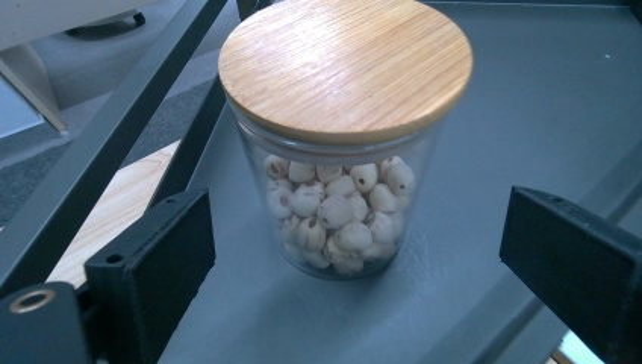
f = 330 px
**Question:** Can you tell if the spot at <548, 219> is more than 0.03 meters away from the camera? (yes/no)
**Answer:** yes

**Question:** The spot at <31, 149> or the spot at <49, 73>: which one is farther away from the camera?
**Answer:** spot at <49, 73>

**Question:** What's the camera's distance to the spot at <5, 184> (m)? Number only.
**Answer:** 1.13

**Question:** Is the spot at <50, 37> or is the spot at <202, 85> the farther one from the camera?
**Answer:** spot at <50, 37>

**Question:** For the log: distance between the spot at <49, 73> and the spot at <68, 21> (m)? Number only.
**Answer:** 0.42

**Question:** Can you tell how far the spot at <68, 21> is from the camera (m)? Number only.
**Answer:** 1.28

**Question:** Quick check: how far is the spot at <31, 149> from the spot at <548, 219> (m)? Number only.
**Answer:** 1.64

